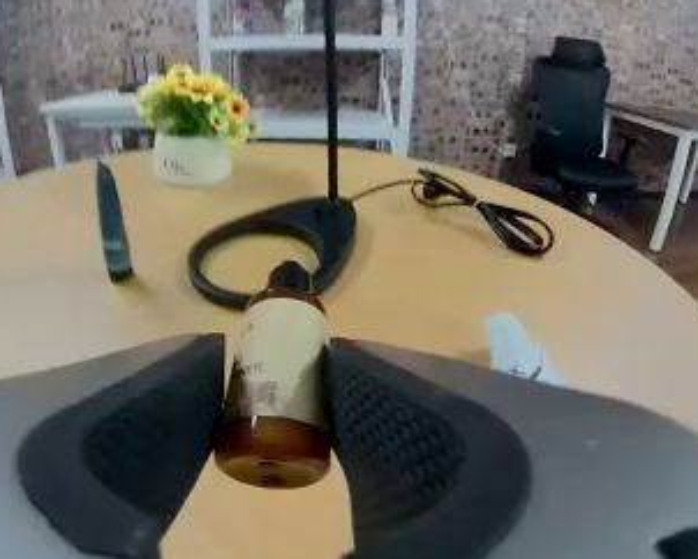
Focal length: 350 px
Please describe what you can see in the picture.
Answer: My gripper is holding a brown bottle with a pale label above a round wooden table that has a flower pot, a black stand with a coiled cable and a few other items on it, with shelves and an office chair behind.
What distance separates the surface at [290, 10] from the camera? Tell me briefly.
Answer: Depth: 130.9 centimetres.
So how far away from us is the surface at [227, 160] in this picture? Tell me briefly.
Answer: Close to 51.2 centimetres.
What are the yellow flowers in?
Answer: The yellow flowers are in a white pot.
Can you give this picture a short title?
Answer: Gripper holding a brown bottle
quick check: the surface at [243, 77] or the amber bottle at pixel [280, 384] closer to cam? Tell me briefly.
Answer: The amber bottle at pixel [280, 384] is closer to the camera.
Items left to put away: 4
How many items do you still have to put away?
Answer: I still have 4 items to put away.
